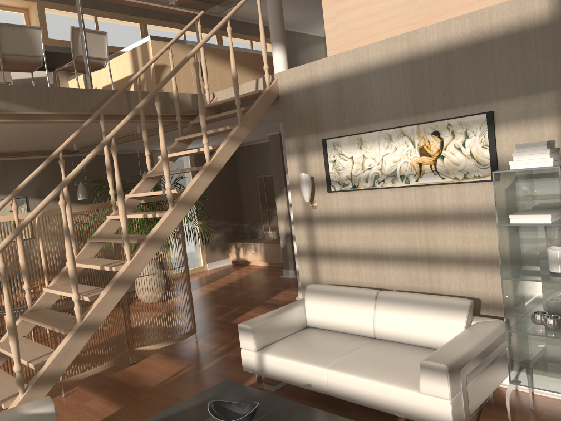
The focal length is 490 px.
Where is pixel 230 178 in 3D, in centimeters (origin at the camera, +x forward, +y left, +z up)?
(1025, 105, 66)

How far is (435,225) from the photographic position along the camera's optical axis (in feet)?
12.7

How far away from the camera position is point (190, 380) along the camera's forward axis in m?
4.39

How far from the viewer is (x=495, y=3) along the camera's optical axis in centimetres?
353

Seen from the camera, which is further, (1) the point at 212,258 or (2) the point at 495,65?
(1) the point at 212,258

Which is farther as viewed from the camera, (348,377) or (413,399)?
(348,377)

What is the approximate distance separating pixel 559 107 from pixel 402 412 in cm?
216

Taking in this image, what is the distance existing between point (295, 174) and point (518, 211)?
7.15 ft

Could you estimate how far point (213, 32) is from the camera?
14.0 ft

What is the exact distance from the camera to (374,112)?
411 cm

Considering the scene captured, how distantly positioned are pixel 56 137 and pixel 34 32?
1428 millimetres

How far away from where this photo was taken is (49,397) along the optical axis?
9.52 ft

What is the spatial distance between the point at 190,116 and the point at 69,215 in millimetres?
1780

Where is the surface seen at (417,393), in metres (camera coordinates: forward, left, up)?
(2.89, -0.80, -1.07)

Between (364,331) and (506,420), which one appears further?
(364,331)

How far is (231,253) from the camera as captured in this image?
32.7 feet

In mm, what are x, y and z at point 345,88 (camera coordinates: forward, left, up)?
(4271, -561, 1053)

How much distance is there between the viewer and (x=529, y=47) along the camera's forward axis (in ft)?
10.6

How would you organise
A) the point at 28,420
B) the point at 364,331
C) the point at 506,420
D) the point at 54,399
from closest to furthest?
the point at 28,420 < the point at 506,420 < the point at 364,331 < the point at 54,399

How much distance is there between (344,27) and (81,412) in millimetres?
3958

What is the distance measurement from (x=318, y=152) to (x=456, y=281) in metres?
1.66

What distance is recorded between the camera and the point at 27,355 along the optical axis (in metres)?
3.42

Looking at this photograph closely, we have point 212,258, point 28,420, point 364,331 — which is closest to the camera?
point 28,420
